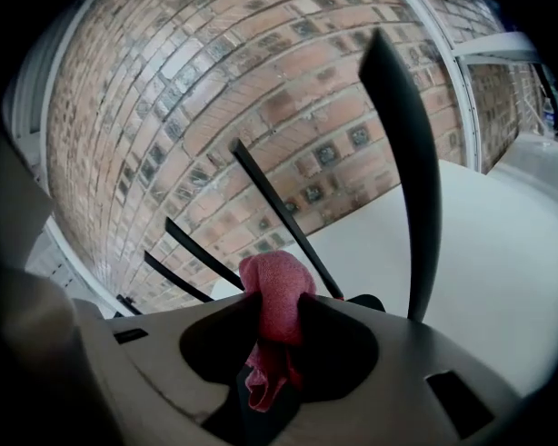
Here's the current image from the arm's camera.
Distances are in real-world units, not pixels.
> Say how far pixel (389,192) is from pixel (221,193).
410 millimetres
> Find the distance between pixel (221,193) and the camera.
310 millimetres
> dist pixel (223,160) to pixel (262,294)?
282 millimetres
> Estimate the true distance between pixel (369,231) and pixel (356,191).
104 millimetres
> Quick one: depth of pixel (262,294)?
94 millimetres
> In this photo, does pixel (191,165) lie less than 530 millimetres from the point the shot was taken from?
yes
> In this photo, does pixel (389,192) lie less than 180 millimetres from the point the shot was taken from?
no
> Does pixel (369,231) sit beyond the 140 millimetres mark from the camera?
yes
